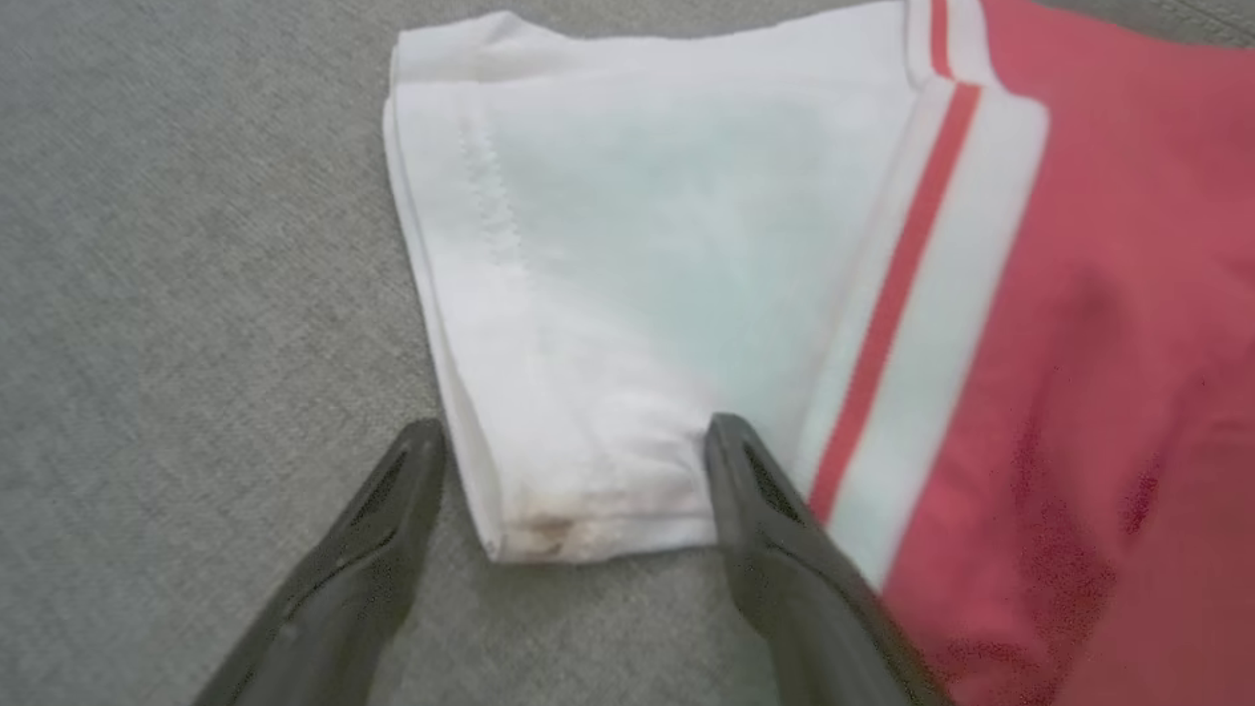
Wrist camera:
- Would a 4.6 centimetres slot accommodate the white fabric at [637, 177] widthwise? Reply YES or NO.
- NO.
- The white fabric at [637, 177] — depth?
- 12.7 centimetres.
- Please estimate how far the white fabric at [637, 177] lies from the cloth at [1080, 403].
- 8.2 centimetres.
